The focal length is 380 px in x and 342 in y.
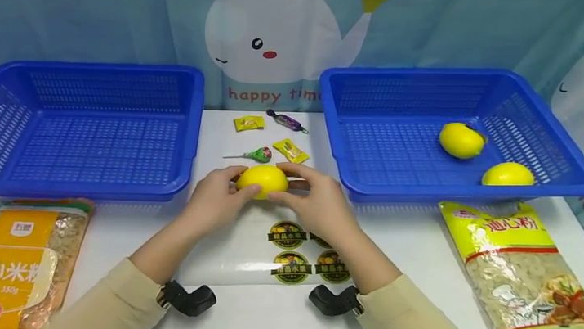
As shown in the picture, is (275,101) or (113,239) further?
(275,101)

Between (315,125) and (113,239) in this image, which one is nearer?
(113,239)

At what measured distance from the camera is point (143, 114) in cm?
66.8

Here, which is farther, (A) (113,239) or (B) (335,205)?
(A) (113,239)

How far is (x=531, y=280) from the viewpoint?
53.8 centimetres

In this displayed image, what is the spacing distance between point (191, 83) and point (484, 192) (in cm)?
48.9

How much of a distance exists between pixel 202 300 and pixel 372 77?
47.7 centimetres

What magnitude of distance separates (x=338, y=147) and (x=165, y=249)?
0.364 m

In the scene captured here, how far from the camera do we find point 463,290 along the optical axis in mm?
567

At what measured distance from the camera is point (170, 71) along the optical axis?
59.2 centimetres

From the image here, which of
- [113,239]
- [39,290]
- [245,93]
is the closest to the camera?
[39,290]

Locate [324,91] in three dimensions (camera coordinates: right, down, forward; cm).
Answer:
(5.2, -13.0, 61.2)

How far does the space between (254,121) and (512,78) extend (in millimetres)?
443

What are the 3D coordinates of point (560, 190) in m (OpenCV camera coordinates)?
(0.381, 0.039, 0.607)

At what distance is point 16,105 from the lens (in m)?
0.590

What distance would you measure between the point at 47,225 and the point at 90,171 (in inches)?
4.79

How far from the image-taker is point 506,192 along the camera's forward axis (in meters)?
0.622

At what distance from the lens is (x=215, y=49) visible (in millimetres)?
578

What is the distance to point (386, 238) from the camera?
629mm

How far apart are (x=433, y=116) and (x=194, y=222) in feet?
1.715

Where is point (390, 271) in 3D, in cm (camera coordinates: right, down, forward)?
(10.8, 13.2, 46.4)

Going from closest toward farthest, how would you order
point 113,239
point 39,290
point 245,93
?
point 39,290 < point 113,239 < point 245,93

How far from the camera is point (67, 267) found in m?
0.486
